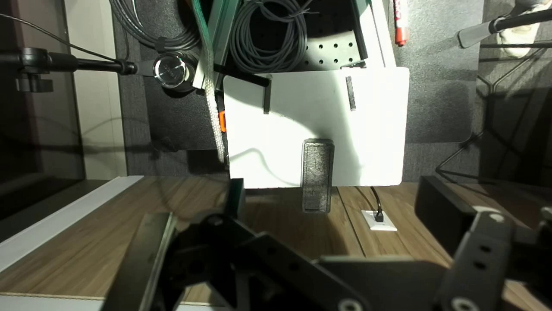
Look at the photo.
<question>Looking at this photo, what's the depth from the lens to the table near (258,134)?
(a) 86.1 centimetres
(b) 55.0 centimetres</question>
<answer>(b) 55.0 centimetres</answer>
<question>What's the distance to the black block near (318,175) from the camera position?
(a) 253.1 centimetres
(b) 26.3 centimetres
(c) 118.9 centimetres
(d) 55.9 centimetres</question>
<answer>(d) 55.9 centimetres</answer>
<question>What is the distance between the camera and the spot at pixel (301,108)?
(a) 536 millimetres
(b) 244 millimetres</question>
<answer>(a) 536 millimetres</answer>
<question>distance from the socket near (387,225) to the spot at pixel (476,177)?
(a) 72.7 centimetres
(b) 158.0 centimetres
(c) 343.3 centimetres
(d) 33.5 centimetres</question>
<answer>(a) 72.7 centimetres</answer>
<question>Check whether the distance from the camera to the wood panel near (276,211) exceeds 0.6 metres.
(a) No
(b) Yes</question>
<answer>(b) Yes</answer>
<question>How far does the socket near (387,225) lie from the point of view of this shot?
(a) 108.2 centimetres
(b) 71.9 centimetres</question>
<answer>(a) 108.2 centimetres</answer>
